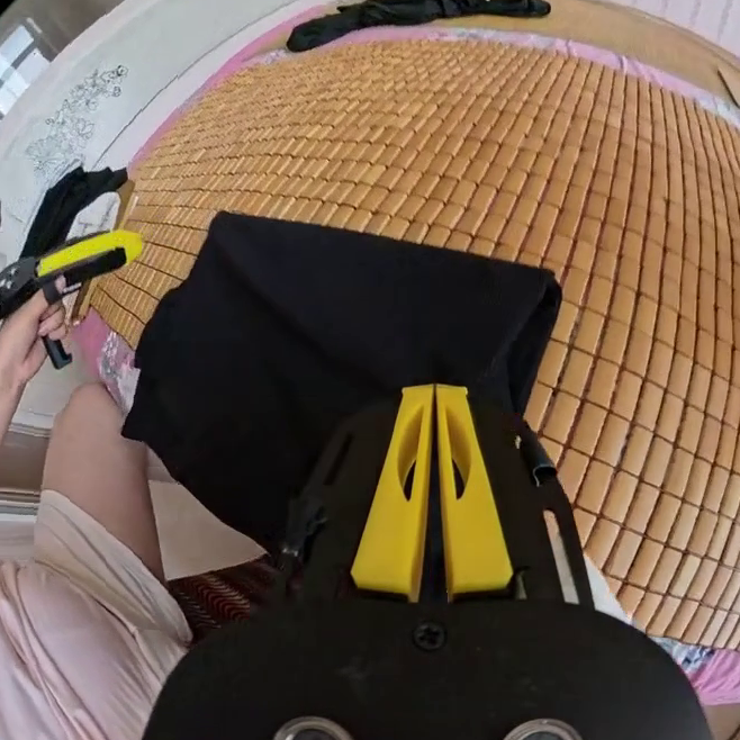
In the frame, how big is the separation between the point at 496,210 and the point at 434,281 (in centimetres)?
11.4

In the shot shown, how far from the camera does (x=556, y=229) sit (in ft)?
0.818

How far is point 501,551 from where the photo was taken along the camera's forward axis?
2.21 inches

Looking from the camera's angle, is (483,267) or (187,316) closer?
(483,267)

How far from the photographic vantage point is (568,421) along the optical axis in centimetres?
19.9

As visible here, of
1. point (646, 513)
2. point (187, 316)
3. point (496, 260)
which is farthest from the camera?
point (187, 316)

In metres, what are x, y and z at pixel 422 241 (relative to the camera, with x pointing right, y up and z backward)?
(0.048, 0.126, -0.289)

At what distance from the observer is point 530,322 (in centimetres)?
22.2

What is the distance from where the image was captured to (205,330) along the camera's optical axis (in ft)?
1.074

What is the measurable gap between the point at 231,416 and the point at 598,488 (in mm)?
321

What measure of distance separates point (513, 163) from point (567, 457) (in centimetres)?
31.7

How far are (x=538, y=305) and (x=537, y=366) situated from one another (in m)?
0.050

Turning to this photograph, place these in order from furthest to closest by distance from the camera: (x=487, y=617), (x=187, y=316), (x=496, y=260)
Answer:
(x=187, y=316) → (x=496, y=260) → (x=487, y=617)

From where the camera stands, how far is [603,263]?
0.728 feet

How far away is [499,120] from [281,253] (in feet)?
1.052

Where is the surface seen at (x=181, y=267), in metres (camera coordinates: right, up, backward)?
(-0.271, 0.144, -0.398)

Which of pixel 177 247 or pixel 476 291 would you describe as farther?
pixel 177 247

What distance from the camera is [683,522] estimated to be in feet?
0.470

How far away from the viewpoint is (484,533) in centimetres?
6.1

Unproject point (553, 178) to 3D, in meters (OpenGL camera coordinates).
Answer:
(0.188, 0.213, -0.265)

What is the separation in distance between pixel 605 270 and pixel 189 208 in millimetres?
585

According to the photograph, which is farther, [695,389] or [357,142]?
[357,142]

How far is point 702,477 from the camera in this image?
146 mm
